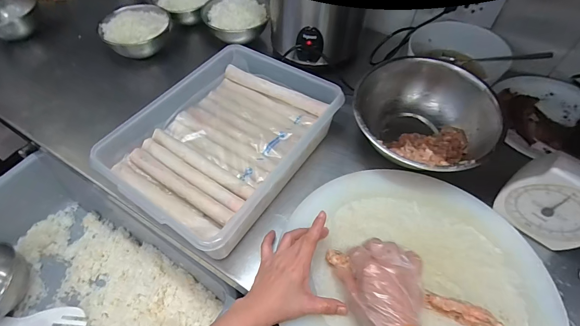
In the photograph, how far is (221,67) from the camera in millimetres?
615

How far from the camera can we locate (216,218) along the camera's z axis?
1.440 ft

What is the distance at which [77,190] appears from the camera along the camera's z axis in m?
0.782

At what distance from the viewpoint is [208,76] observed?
59.6cm

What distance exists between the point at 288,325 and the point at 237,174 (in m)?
0.230

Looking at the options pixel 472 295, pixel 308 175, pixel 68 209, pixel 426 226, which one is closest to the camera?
pixel 472 295

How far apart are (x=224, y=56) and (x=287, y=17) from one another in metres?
0.171

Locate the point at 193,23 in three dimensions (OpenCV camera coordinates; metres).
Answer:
(-0.256, -0.366, 0.814)

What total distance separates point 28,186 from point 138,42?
0.428 metres

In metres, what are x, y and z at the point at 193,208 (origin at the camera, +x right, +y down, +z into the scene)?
(-0.146, 0.068, 0.459)

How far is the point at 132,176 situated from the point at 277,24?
1.492ft

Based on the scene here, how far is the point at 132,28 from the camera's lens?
696mm

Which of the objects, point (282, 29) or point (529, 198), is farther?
point (282, 29)

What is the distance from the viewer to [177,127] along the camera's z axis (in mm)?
557

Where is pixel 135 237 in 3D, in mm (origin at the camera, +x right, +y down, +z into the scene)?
(-372, 177, 720)

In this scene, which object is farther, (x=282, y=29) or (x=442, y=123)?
(x=282, y=29)

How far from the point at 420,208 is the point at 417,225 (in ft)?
0.103

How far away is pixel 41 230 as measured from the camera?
725 millimetres

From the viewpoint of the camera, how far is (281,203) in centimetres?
53.1

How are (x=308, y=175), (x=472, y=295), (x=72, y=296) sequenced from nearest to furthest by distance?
(x=472, y=295)
(x=308, y=175)
(x=72, y=296)

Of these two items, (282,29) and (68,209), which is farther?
(68,209)

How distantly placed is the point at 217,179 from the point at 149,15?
502mm

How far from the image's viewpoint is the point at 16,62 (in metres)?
0.873
